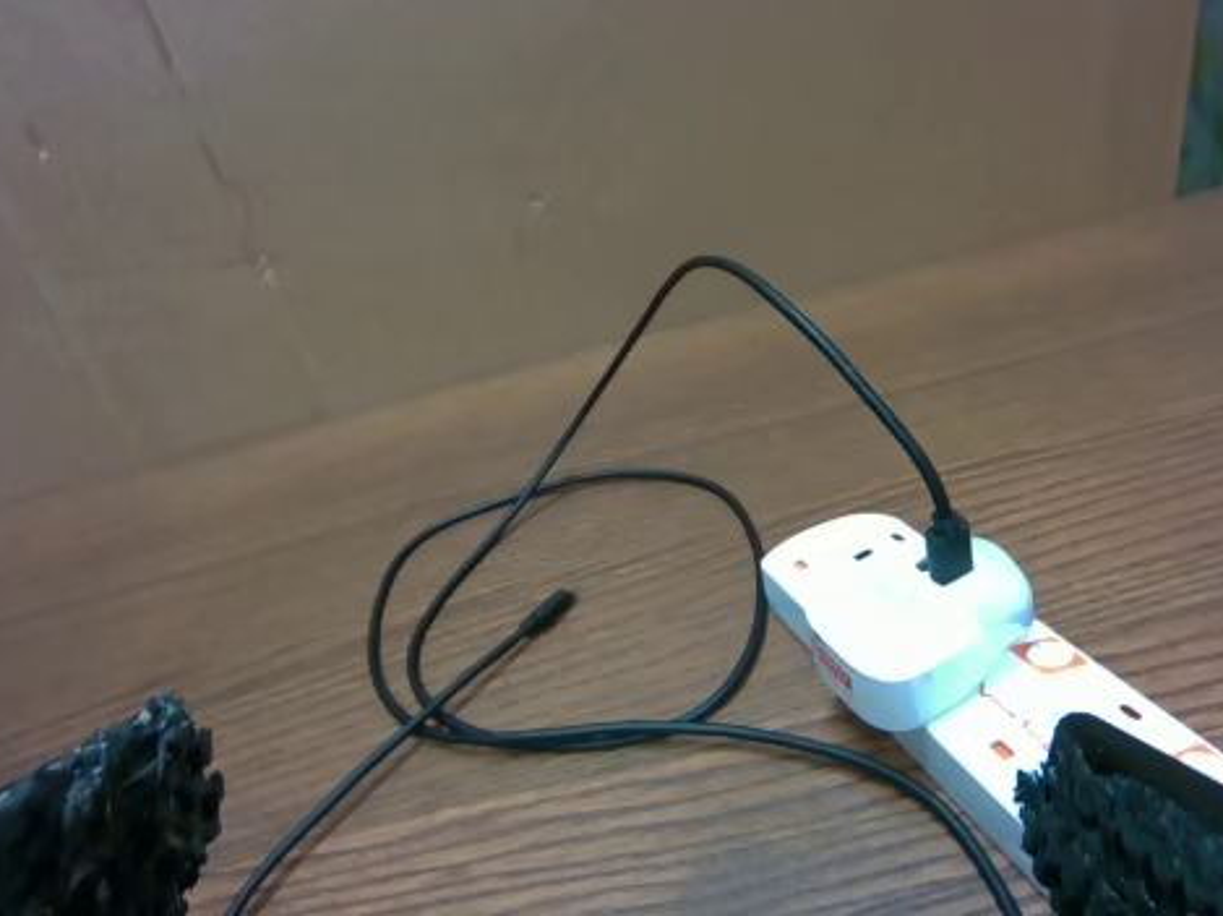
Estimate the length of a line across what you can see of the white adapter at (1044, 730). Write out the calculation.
Real span ≈ 6.4 cm
Opposite edges: (972, 817), (1099, 666)
Apparent span = √((1099 - 972)² + (817 - 666)²) = 197 px
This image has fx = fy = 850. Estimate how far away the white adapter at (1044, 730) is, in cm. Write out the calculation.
Distance from the camera = focal length × real span / apparent span = 850 × 6.4 / 197 = 27.6 cm
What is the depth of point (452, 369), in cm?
63.0
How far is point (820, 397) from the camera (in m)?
0.496
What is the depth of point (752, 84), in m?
0.568
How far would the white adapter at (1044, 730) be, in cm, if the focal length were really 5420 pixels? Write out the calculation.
Distance from the camera = focal length × real span / apparent span = 5420 × 6.4 / 197 = 176.1 cm
